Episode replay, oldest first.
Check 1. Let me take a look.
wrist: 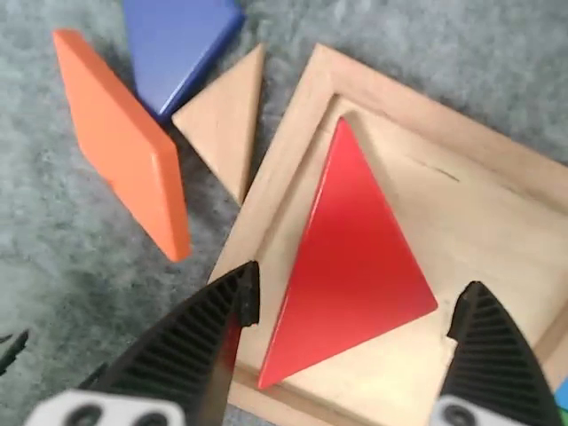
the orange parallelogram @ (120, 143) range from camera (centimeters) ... 12
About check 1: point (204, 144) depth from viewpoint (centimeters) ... 13
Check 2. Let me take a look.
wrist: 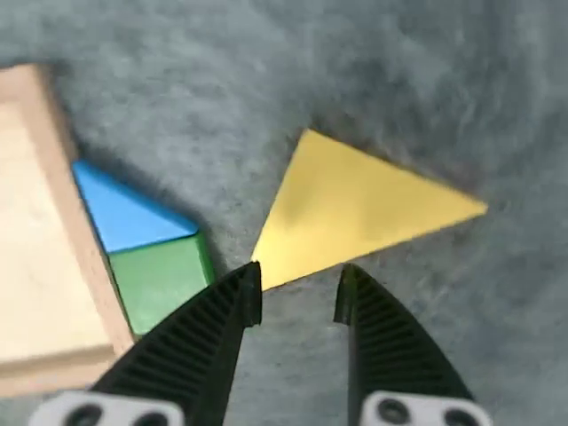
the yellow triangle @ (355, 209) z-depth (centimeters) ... 14
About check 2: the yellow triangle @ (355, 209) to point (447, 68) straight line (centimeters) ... 6
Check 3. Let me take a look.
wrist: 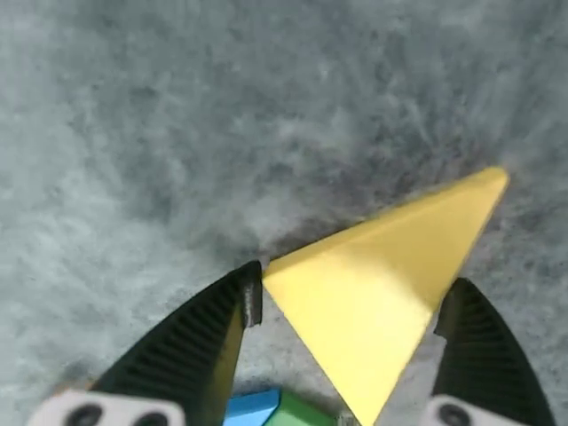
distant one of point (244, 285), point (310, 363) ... point (310, 363)
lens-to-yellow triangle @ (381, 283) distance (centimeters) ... 11
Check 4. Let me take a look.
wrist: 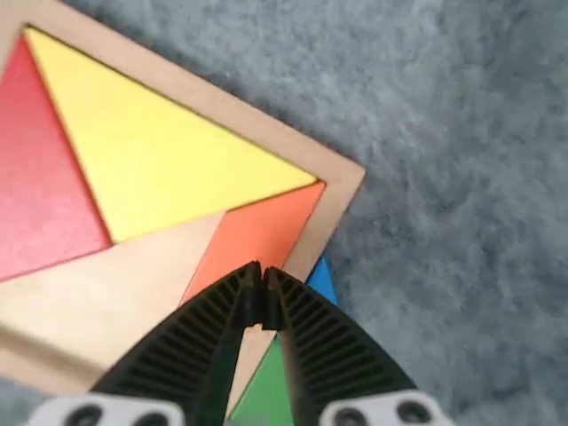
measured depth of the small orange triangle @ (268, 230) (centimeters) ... 13
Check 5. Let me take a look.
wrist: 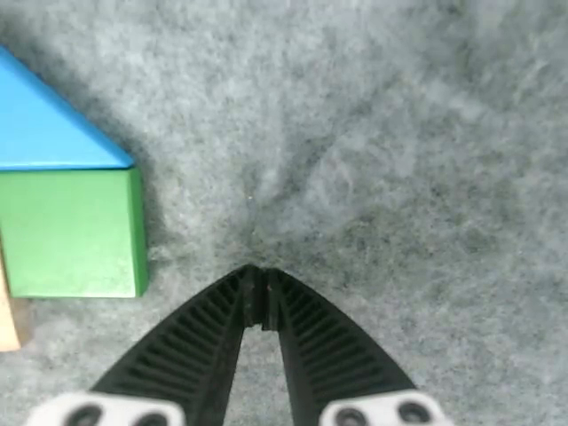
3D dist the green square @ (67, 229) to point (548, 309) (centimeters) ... 14
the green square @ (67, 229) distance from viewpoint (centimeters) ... 11
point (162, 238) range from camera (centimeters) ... 12
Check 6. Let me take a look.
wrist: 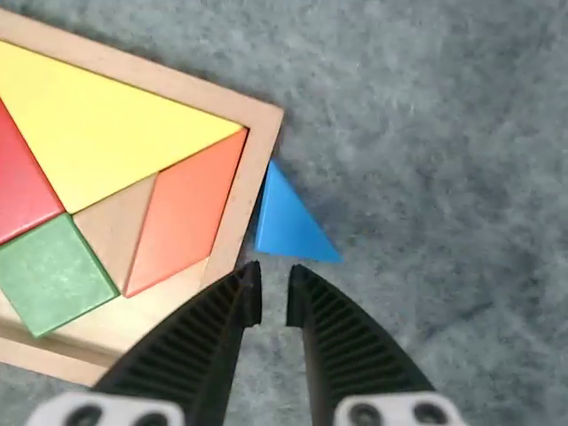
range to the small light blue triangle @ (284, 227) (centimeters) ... 15
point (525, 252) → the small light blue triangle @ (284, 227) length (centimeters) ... 10
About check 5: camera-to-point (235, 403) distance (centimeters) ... 13
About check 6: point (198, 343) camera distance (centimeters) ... 9
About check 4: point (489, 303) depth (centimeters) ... 15
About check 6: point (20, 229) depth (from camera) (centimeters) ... 14
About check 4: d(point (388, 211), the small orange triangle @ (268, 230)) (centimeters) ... 5
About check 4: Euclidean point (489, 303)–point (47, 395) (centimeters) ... 17
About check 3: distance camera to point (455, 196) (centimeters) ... 10
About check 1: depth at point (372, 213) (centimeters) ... 12
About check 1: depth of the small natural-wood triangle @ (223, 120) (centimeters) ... 12
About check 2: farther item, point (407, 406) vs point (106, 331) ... point (106, 331)
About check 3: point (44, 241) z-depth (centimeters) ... 12
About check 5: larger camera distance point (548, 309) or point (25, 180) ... point (548, 309)
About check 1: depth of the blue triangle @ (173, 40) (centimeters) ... 12
